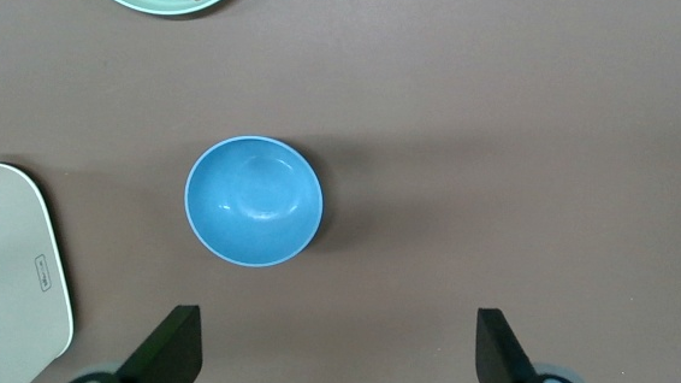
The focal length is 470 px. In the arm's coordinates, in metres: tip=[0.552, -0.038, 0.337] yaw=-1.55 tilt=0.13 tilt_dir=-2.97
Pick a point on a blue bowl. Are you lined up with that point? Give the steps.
Blue bowl: pixel (253, 201)
Spot straight below the gripper: (354, 132)
Offset right in the image ≈ -0.110 m
Offset up in the image ≈ -0.071 m
Image right, in the arm's axes = (cos(yaw), sin(yaw)) = (cos(-1.55), sin(-1.55)) = (0.021, -1.000)
Image up, in the arm's axes = (-sin(yaw), cos(yaw)) = (1.000, 0.021)
Move = offset right × image right + offset up × image up = -0.110 × (0.021, -1.000) + (-0.071) × (1.000, 0.021) = (-0.073, 0.109) m
New position = tip + move = (0.552, -0.038) + (-0.073, 0.109) = (0.479, 0.071) m
Length of the move = √((-0.073)² + 0.109²) = 0.131 m
Lined up (within 0.02 m)? 0.131 ≥ 0.02, so no
